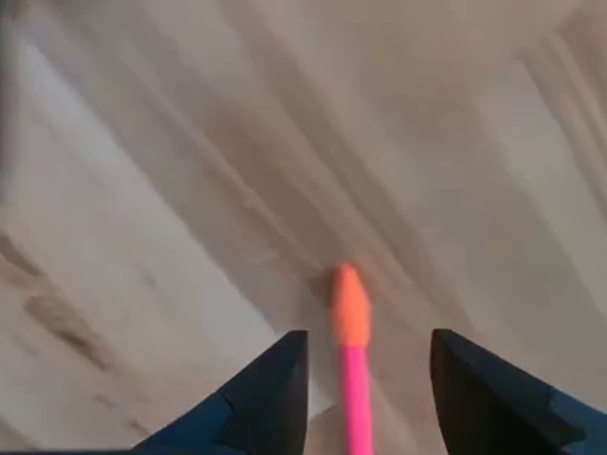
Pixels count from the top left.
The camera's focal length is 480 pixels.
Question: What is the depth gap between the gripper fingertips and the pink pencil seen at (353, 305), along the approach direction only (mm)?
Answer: To be level with the pink pencil seen at (353, 305), the gripper must still advance 37 mm.

